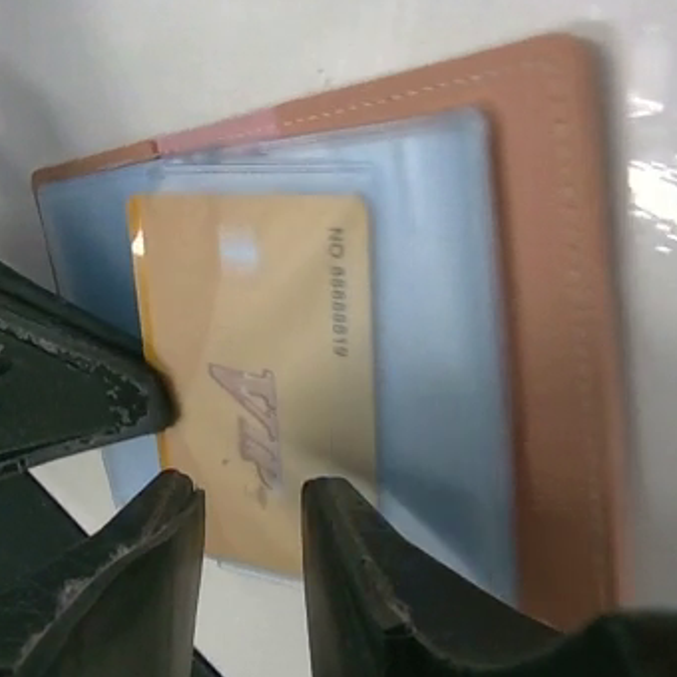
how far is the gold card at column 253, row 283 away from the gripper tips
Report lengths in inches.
1.6 inches
